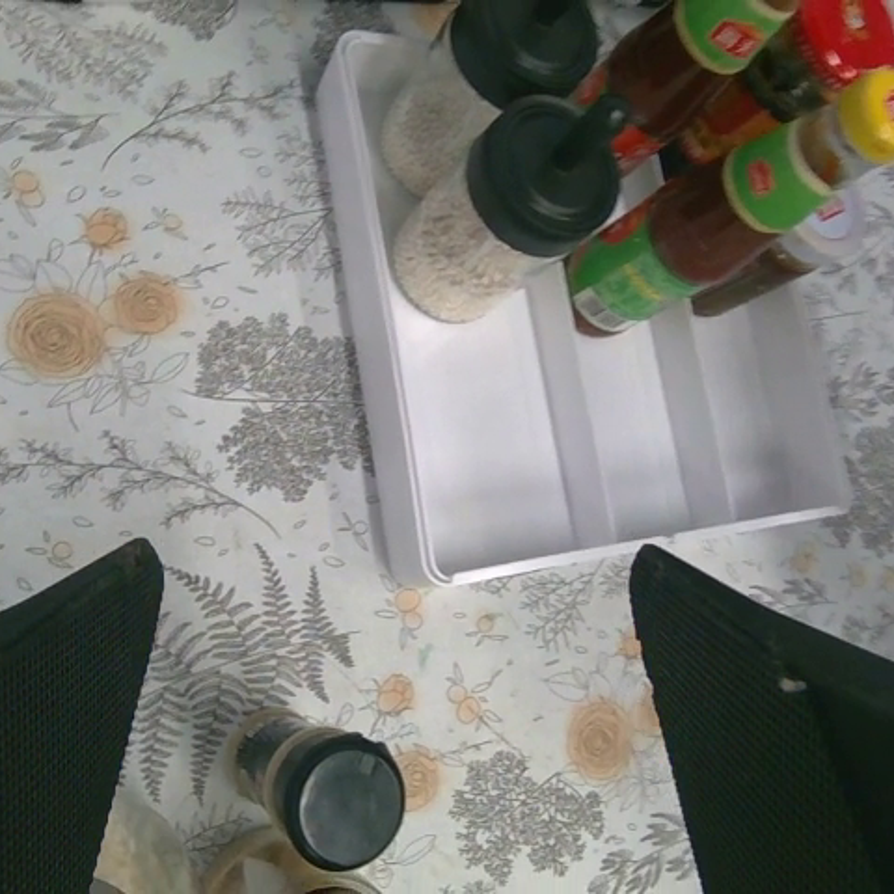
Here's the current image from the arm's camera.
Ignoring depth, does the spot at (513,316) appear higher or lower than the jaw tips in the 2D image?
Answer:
In the 2D image, the spot at (513,316) appears higher than the jaw tips.
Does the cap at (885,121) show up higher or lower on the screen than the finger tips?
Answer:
In the photo, the cap at (885,121) appears higher than the finger tips.
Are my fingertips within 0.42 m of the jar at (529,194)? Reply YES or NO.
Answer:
YES.
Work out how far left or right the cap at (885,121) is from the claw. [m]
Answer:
Looks like 0.170 m to the right.
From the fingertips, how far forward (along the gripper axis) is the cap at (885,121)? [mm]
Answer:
Estimated 188 mm.
